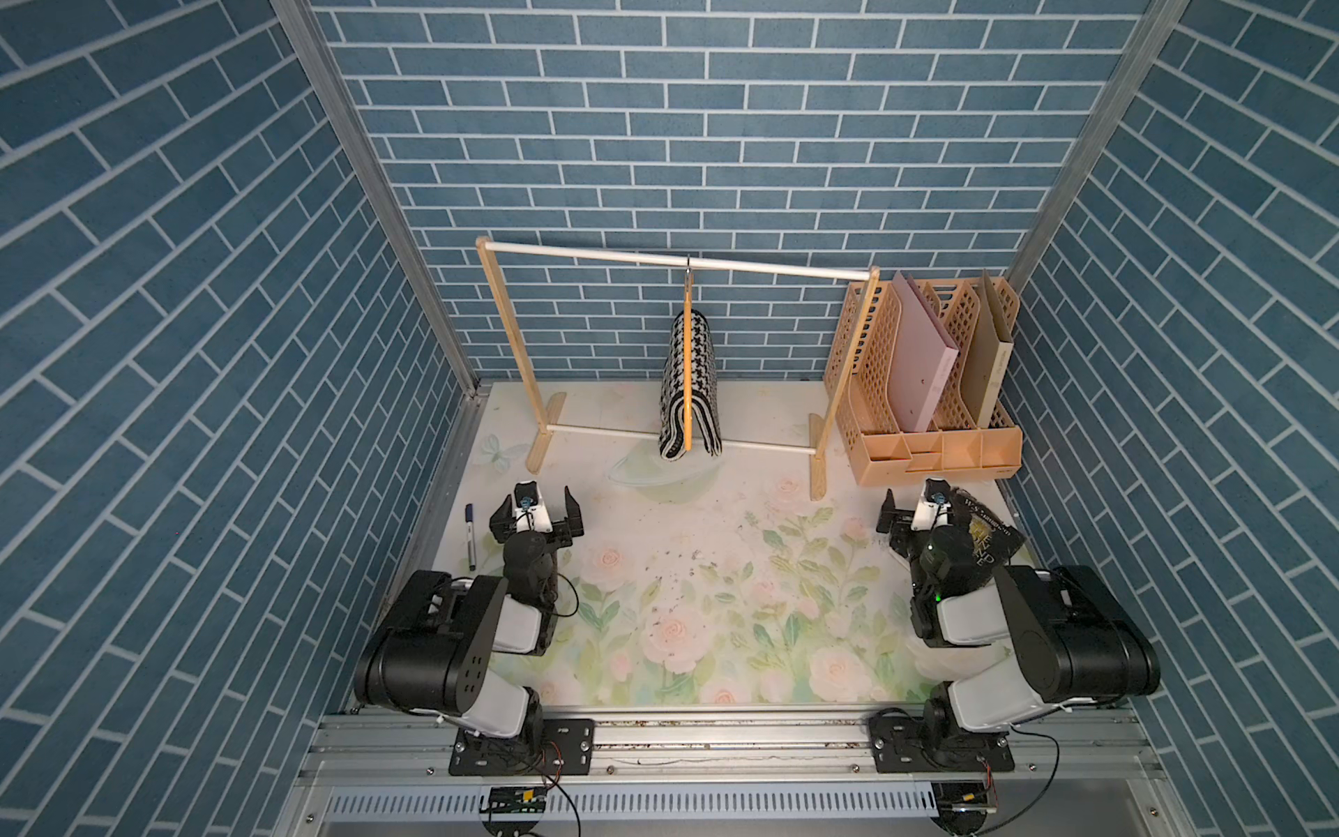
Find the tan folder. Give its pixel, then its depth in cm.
(992, 344), 90.1 cm
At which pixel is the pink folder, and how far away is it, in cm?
(925, 353), 89.0 cm
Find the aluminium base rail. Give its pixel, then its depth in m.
(1093, 772), 0.764 m
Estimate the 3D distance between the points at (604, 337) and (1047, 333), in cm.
90.0
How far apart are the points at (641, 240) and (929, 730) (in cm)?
92.0
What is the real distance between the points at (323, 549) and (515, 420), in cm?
45.7
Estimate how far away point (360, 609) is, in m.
0.873
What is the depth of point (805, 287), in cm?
106.6
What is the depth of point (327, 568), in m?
0.783
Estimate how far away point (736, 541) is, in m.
0.976
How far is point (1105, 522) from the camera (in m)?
0.833
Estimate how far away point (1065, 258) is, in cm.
92.9
